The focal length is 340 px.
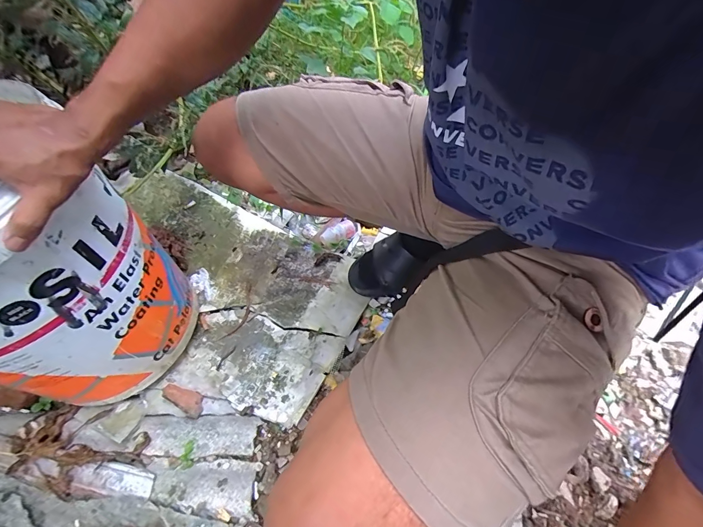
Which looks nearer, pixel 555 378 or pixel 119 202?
pixel 555 378

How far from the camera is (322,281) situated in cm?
68.4

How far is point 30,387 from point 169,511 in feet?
0.770

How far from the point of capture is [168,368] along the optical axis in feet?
1.834

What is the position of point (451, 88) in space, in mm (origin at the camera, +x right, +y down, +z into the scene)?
(74, -129, 253)

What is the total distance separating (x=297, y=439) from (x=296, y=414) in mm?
34

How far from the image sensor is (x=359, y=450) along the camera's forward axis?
238 mm

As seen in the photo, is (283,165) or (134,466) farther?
(134,466)

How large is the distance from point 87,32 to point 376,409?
610 millimetres

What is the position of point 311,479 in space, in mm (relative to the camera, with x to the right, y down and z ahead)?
(-28, 150, 240)

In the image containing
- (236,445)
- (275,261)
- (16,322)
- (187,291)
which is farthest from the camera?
(275,261)

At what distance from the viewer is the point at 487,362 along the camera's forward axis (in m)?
0.251

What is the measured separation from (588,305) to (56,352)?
0.551m

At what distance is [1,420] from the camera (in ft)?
1.659

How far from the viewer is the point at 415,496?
218 millimetres

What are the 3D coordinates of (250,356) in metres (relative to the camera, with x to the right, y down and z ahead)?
(-0.177, 0.163, 0.603)

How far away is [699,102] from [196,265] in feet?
2.369

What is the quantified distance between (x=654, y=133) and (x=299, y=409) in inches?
20.98

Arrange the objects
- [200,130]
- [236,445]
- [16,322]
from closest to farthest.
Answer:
[16,322], [200,130], [236,445]

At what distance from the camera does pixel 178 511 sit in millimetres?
457

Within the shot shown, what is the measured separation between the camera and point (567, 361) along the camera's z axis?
0.829 feet

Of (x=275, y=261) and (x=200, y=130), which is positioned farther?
(x=275, y=261)

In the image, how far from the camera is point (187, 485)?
1.551ft
